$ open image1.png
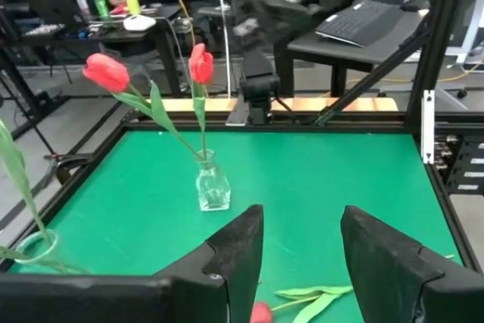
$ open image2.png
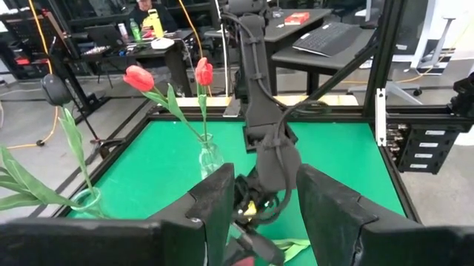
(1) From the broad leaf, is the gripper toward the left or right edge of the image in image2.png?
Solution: right
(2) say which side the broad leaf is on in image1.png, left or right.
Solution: right
